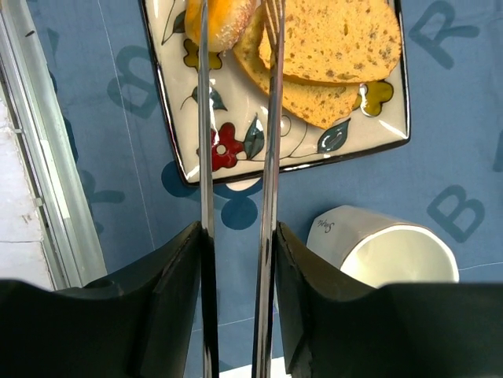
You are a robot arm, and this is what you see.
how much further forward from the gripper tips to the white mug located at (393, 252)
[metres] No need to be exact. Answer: Counting only the direction the gripper points, the white mug located at (393, 252) is ahead of the jaw tips by 0.04 metres.
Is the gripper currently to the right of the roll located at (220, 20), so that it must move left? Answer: yes
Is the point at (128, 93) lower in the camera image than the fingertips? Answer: No.
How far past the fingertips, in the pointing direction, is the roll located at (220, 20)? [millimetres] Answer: The remaining forward travel before the fingers are even with the roll located at (220, 20) is 131 millimetres.
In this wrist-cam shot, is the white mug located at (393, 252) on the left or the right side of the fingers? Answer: Aligning the TCP with the white mug located at (393, 252) requires a shift to the right.
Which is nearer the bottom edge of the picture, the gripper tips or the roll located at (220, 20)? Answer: The gripper tips are closer to the bottom edge than the roll located at (220, 20).
